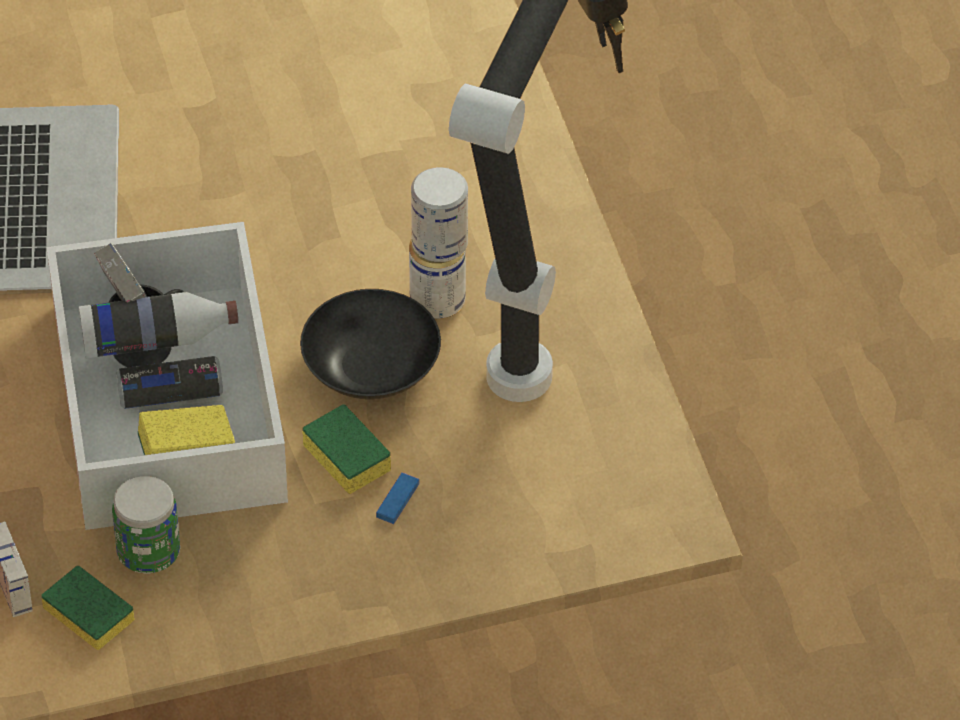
the can at (x=439, y=214) camera range (m) ... 5.20
depth of the box at (x=119, y=274) (m) ... 5.20
the block at (x=397, y=498) depth (from camera) (m) ... 5.15
real distance the block at (x=397, y=498) to the can at (x=439, y=214) (m) ... 0.37
lens-to-surface at (x=181, y=260) distance (m) ... 5.33
range to the surface at (x=90, y=370) (m) ... 5.30
the surface at (x=806, y=713) depth value (m) ... 5.84
